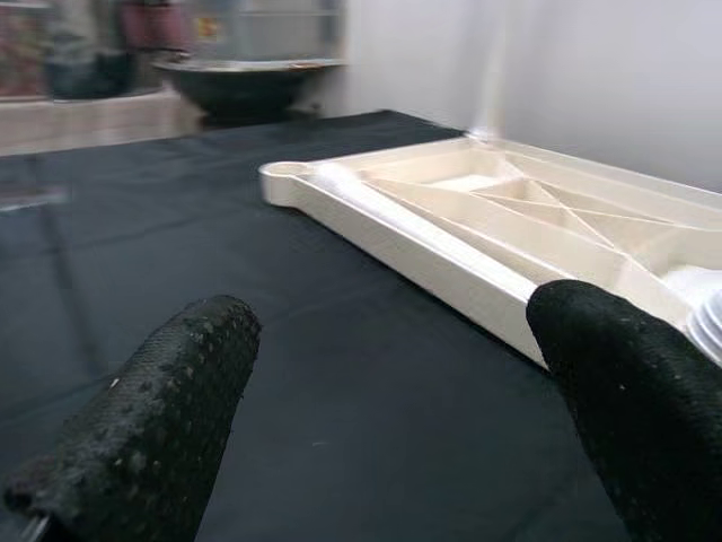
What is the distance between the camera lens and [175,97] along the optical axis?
3.758 feet

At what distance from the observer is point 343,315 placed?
0.320m

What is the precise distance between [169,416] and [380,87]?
0.960 metres

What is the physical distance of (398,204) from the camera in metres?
0.401

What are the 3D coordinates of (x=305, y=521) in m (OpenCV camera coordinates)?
(-0.024, 0.106, 0.190)

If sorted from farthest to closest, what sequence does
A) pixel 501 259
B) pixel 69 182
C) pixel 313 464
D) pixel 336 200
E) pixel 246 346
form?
pixel 69 182, pixel 336 200, pixel 501 259, pixel 313 464, pixel 246 346

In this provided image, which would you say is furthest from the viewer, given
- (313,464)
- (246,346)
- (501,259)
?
(501,259)

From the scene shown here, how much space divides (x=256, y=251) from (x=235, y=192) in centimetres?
14.7

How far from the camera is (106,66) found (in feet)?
3.481

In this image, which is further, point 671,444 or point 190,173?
point 190,173

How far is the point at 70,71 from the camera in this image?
3.305ft

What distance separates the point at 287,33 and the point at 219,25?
0.129 metres

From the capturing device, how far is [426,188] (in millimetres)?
450

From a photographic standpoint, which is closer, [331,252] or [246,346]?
[246,346]

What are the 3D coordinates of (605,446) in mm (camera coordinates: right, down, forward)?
(41, 30, 77)

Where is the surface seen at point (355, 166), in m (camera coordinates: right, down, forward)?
(-0.008, -0.111, 0.508)

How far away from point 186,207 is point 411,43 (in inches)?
22.88

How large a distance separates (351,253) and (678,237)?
0.934ft

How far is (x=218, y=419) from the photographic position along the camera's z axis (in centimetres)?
7.9

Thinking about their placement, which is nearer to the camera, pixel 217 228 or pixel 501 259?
pixel 501 259

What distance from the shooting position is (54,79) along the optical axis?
3.280 feet

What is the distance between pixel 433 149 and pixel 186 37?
69.2cm

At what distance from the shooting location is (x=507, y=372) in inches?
10.71
